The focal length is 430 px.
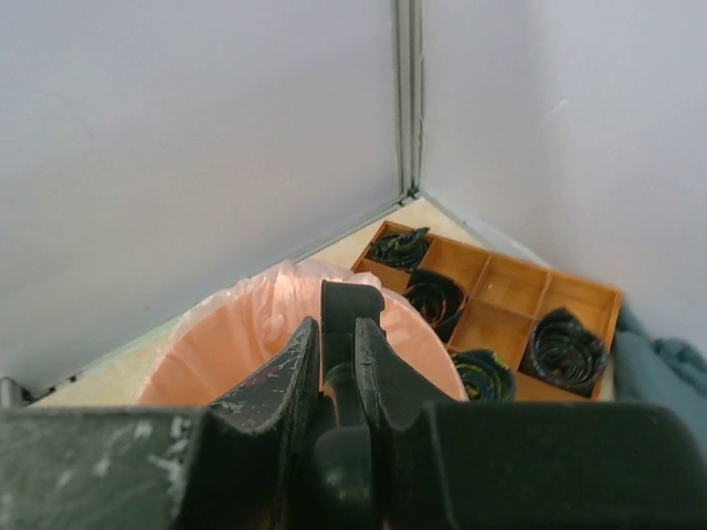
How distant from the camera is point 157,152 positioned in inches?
21.54

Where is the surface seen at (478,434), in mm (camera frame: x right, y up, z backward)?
(10, -13, -34)

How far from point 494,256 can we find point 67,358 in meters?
0.658

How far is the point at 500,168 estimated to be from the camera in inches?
25.19

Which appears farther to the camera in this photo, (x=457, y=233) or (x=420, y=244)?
(x=457, y=233)

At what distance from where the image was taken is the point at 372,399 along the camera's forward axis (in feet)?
0.275

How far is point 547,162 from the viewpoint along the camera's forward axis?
1.842 ft

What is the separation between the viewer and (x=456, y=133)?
2.239ft

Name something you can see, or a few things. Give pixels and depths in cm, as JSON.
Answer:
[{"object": "blue-grey cloth", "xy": [663, 363], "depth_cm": 46.6}]

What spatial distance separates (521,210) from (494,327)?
19.0 centimetres

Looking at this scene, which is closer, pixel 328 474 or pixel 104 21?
pixel 328 474

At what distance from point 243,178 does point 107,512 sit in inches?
25.42

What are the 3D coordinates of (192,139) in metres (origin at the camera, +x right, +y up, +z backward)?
(-0.210, 0.168, -0.563)

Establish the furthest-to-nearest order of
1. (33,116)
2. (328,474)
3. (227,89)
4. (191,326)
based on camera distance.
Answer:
(227,89) → (33,116) → (191,326) → (328,474)

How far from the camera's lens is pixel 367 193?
80.7cm

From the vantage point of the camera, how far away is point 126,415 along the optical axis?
3.4cm

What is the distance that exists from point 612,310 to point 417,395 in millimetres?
553

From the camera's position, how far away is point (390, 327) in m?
0.347
